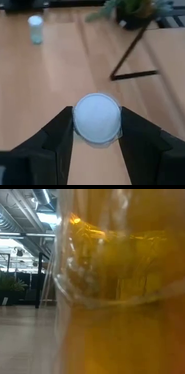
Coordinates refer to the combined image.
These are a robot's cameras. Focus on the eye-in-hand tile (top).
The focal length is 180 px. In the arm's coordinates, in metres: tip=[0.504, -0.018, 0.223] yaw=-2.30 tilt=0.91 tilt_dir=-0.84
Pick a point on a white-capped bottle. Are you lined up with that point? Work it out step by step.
White-capped bottle: pixel (97, 118)
Spot straight below the gripper: (93, 114)
Error right in the image ~ -0.003 m
Error up in the image ~ -0.008 m
Image right, in the arm's axes = (cos(yaw), sin(yaw)) = (cos(-2.30), sin(-2.30)) = (-0.666, -0.746)
Image up, in the arm's axes = (-sin(yaw), cos(yaw)) = (0.746, -0.666)
Move = error right * image right + error up * image up = -0.003 * (-0.666, -0.746) + (-0.008) * (0.746, -0.666) = (-0.004, 0.008) m
New position = tip + move = (0.504, -0.018) + (-0.004, 0.008) = (0.500, -0.010) m
Distance to move = sqrt((-0.004)**2 + 0.008**2) = 0.009 m
Lined up (within 0.02 m)? 0.009 < 0.02, so yes
